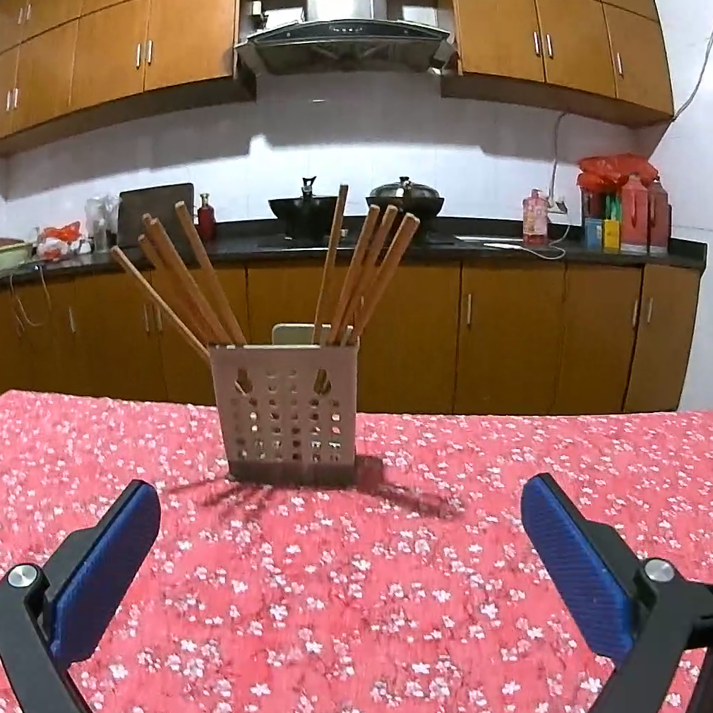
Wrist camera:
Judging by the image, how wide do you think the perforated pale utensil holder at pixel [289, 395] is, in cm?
12.7
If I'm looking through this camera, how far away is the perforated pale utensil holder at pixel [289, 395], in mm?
382
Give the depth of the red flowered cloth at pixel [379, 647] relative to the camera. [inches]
9.1
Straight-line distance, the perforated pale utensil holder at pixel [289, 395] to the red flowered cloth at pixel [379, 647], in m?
0.224
